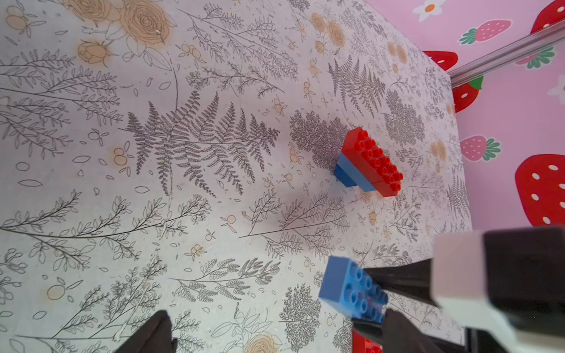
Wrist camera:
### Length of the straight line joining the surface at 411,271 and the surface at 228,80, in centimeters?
24.1 centimeters.

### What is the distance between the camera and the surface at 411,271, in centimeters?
19.2 centimeters.

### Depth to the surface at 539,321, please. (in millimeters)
86 millimeters.

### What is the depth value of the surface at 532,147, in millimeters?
601 millimeters.

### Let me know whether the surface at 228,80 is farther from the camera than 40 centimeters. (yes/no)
No.

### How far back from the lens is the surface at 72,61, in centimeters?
19.6 centimeters.

